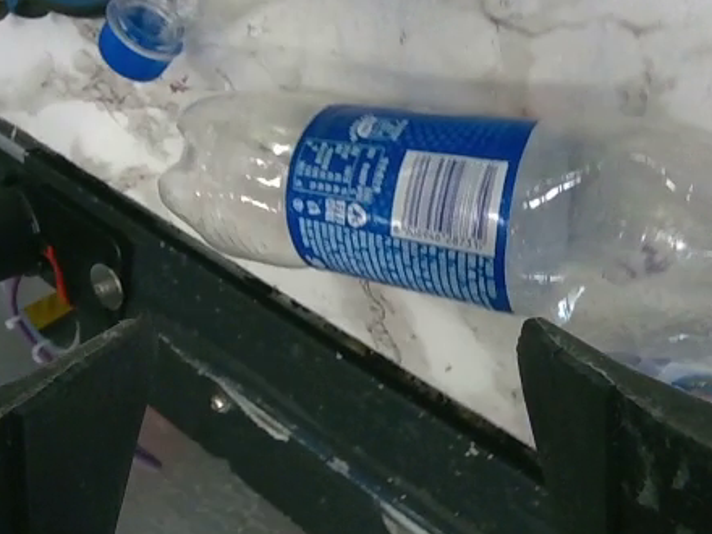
In this picture, how far from the camera is point <128, 144>? Give it in millimeters. Tell me briefly.
In camera coordinates, point <128, 144> has a depth of 338 millimeters.
In this picture, how far from the camera is point <688, 46>? Give it in millimeters. Tell me briefly.
In camera coordinates, point <688, 46> has a depth of 175 millimeters.
In this picture, how far from the camera is point <54, 99>? Give it in millimeters. Tell me briefly.
In camera coordinates, point <54, 99> has a depth of 365 millimeters.
